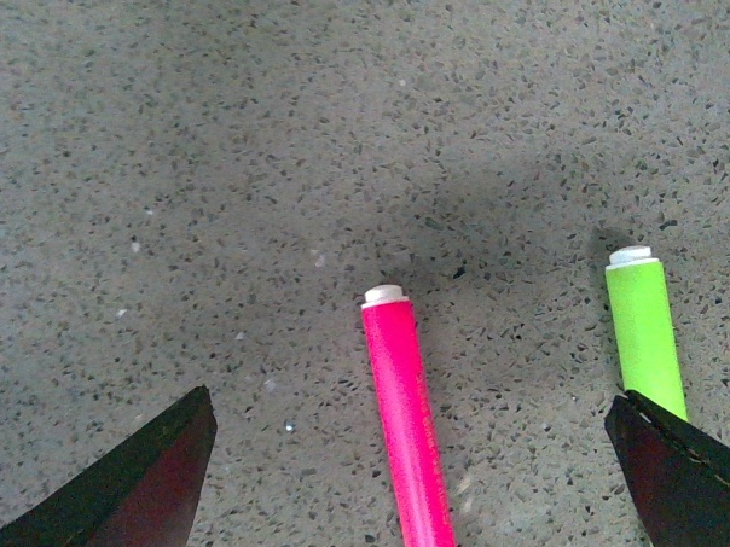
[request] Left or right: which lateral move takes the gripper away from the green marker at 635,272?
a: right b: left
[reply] b: left
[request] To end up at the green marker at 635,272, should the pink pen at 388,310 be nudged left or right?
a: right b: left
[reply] a: right
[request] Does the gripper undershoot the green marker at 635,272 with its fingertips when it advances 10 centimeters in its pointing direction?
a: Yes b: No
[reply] b: No
